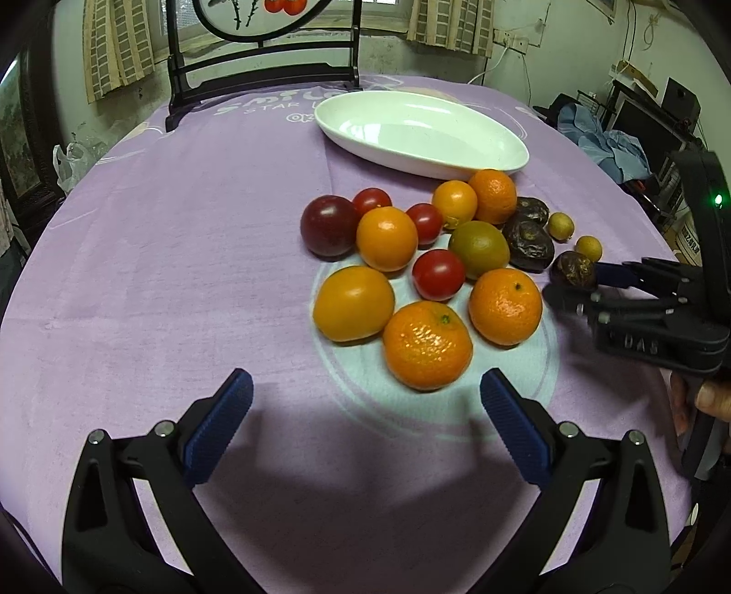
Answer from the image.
The actual distance between the spot at pixel [565, 359] and the white oval dish at [421, 133] is close to 12 inches.
The actual distance between the dark wooden chair at [261, 78] and the spot at pixel [247, 275] is close to 18 inches.
The actual distance between the spot at pixel [376, 217] and the spot at pixel [341, 369] is close to 3 inches.
The actual distance between the spot at pixel [260, 252] and the spot at pixel [230, 433] is close to 5 inches.
Of the white oval dish at [421, 133] and the dark wooden chair at [261, 78], the one with the larger depth is the dark wooden chair.
Subtracting the depth of the spot at pixel [341, 369] from that of the spot at pixel [199, 172] gives 4 inches.
Seen from the camera, of the spot at pixel [260, 252] and the spot at pixel [230, 433] the further one is the spot at pixel [260, 252].
